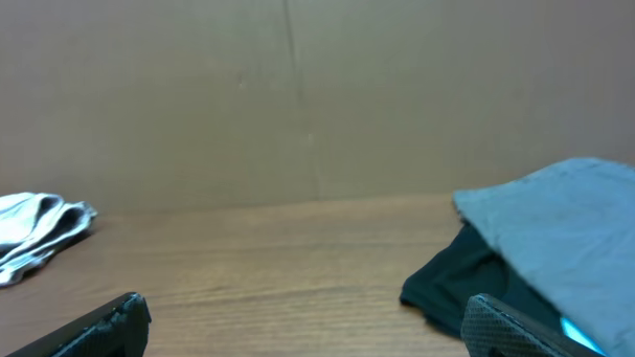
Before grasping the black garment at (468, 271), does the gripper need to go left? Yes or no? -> no
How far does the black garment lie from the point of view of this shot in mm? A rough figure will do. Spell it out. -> three hundred seventy-four millimetres
